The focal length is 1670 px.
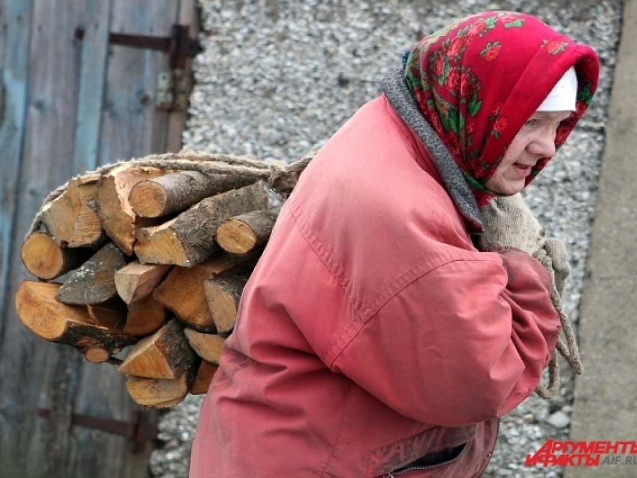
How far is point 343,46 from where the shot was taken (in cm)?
689

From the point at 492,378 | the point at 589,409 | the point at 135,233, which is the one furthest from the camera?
the point at 589,409

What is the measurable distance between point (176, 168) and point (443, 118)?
1.62 metres

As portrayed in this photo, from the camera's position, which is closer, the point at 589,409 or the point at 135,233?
the point at 135,233

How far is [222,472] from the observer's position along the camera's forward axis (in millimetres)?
3604

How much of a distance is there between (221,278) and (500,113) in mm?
1515

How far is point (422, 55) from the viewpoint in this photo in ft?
11.5

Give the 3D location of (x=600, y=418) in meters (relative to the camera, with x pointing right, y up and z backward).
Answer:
(1.13, -0.72, -6.68)

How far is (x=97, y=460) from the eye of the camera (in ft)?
24.8

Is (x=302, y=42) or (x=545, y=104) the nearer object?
(x=545, y=104)

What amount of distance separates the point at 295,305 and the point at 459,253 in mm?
370

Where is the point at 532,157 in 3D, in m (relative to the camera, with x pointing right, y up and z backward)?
(0.46, 0.17, -3.55)

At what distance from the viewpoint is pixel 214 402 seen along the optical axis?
3.71m

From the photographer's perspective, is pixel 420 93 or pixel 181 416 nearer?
pixel 420 93

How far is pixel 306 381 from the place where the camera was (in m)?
3.39

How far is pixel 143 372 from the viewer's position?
15.8 feet

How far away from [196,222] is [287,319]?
1205 mm

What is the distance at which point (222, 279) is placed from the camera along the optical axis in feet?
15.2

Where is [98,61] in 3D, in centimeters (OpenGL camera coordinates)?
(-95, 76, -718)

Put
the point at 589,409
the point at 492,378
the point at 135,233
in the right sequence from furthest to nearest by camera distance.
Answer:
the point at 589,409, the point at 135,233, the point at 492,378

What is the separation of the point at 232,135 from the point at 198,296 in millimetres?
2419

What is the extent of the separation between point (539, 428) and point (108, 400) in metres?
1.95

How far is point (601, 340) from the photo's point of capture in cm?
663
